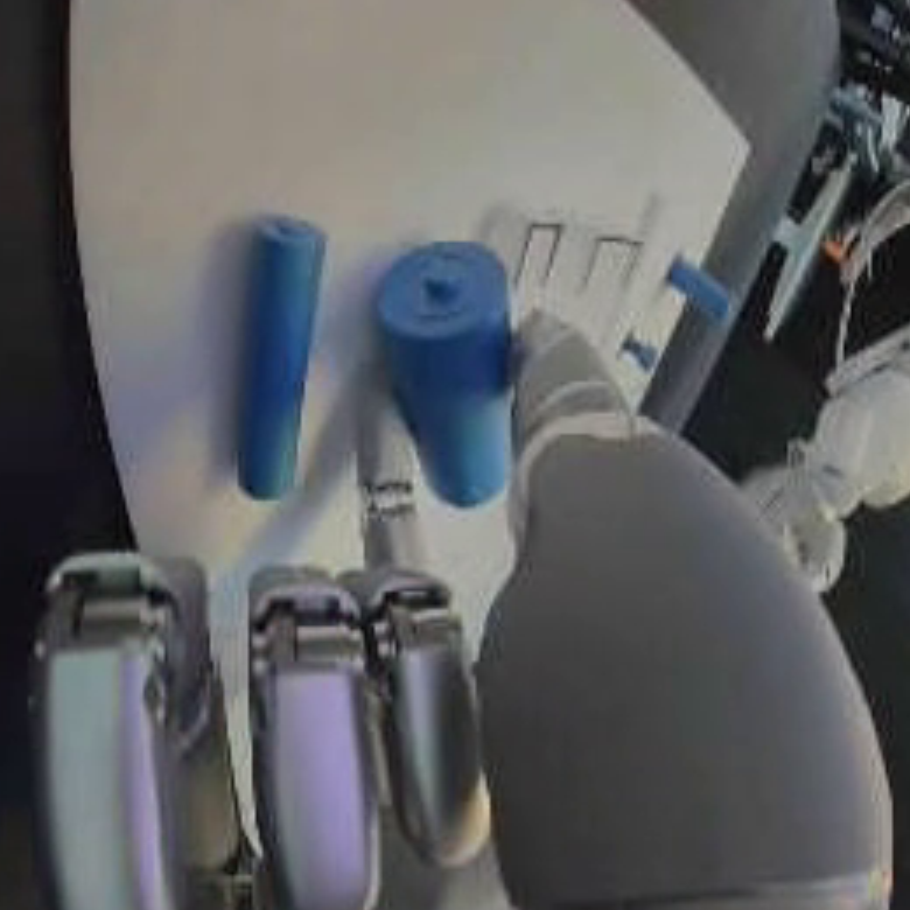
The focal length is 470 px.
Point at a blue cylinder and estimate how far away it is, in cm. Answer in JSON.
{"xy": [285, 267], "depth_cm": 7.8}
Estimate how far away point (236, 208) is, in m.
0.08
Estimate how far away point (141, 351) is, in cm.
7.5
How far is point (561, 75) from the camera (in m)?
0.12
